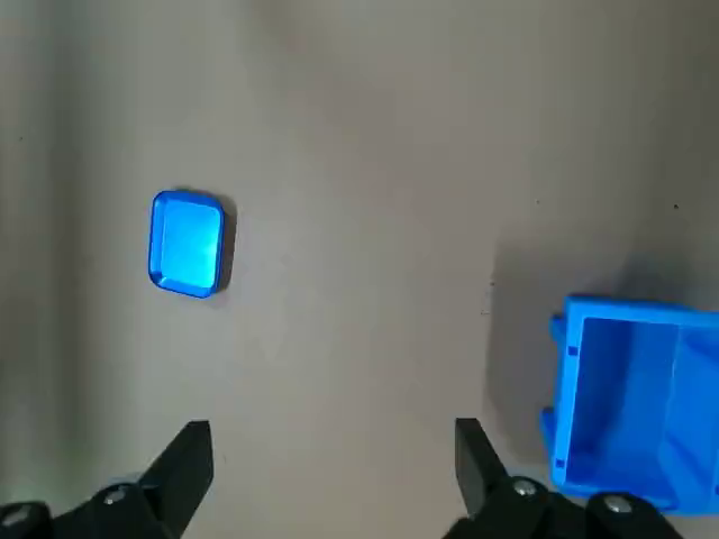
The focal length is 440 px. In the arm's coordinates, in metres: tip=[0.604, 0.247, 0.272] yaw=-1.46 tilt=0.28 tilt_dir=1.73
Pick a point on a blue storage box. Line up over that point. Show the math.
Blue storage box: pixel (630, 427)
Spot straight below the gripper: (430, 293)
Offset right in the image ~ 0.176 m
Offset up in the image ~ -0.112 m
Image right, in the arm's axes = (cos(yaw), sin(yaw)) = (cos(-1.46), sin(-1.46)) = (0.111, -0.994)
Image up, in the arm's axes = (-sin(yaw), cos(yaw)) = (0.994, 0.111)
Move = offset right * image right + offset up * image up = 0.176 * (0.111, -0.994) + (-0.112) * (0.994, 0.111) = (-0.092, -0.187) m
Goal = tip + move = (0.604, 0.247) + (-0.092, -0.187) = (0.512, 0.060) m
Length of the move = sqrt((-0.092)**2 + (-0.187)**2) = 0.208 m
Already lined up (within 0.02 m)? 0.208 >= 0.02, so no
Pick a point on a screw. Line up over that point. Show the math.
Screw: pixel (618, 504)
Spot straight below the gripper: (430, 293)
Offset right in the image ~ 0.078 m
Offset up in the image ~ 0.013 m (as if seen from straight overhead; perspective puts the point's pixel below the landing spot)
Image right, in the arm's axes = (cos(yaw), sin(yaw)) = (cos(-1.46), sin(-1.46)) = (0.111, -0.994)
Image up, in the arm's axes = (-sin(yaw), cos(yaw)) = (0.994, 0.111)
Move = offset right * image right + offset up * image up = 0.078 * (0.111, -0.994) + 0.013 * (0.994, 0.111) = (0.022, -0.076) m
Goal = tip + move = (0.604, 0.247) + (0.022, -0.076) = (0.626, 0.171) m
Length of the move = sqrt(0.022**2 + (-0.076)**2) = 0.079 m
Already lined up (within 0.02 m)? 0.079 >= 0.02, so no
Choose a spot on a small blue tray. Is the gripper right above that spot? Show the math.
Small blue tray: pixel (188, 219)
Spot straight below the gripper: (430, 293)
Offset right in the image ~ -0.256 m
Offset up in the image ~ 0.072 m
Image right, in the arm's axes = (cos(yaw), sin(yaw)) = (cos(-1.46), sin(-1.46)) = (0.111, -0.994)
Image up, in the arm's axes = (-sin(yaw), cos(yaw)) = (0.994, 0.111)
Move = offset right * image right + offset up * image up = -0.256 * (0.111, -0.994) + 0.072 * (0.994, 0.111) = (0.043, 0.262) m
Goal = tip + move = (0.604, 0.247) + (0.043, 0.262) = (0.647, 0.509) m
Length of the move = sqrt(0.043**2 + 0.262**2) = 0.266 m
Lined up (within 0.02 m)? 0.266 >= 0.02, so no
